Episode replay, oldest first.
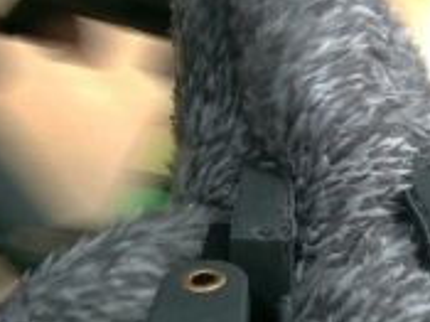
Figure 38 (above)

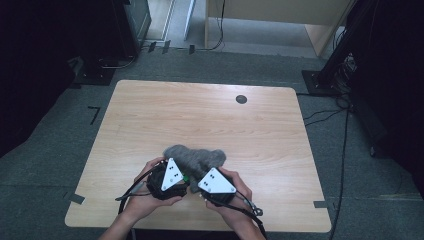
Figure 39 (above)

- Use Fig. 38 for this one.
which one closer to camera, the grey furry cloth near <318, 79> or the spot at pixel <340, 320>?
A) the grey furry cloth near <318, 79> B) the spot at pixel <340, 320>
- B
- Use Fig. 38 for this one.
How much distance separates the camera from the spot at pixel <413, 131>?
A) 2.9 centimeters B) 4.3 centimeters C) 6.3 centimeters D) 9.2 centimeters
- D
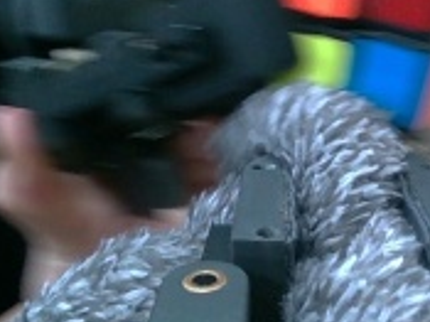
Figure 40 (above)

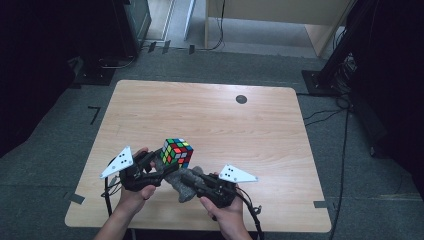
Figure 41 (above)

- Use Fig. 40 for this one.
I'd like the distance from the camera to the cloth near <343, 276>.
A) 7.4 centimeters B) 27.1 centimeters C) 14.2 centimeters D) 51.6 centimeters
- A
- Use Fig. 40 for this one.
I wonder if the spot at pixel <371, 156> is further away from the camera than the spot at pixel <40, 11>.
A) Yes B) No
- B
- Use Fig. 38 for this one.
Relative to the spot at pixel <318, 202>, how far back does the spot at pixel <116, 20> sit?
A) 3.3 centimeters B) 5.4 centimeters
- B
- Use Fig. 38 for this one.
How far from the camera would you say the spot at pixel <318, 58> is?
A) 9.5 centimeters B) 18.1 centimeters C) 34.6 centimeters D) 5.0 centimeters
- A
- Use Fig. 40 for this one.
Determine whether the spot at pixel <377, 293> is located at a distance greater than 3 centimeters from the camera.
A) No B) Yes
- B
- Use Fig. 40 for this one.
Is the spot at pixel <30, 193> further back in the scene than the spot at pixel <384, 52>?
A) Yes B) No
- A
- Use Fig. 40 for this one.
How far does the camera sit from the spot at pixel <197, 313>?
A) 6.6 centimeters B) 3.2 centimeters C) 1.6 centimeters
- A
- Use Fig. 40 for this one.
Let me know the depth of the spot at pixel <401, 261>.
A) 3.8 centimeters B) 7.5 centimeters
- B
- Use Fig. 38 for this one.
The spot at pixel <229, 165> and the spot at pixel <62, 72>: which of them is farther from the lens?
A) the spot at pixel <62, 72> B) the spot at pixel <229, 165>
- A
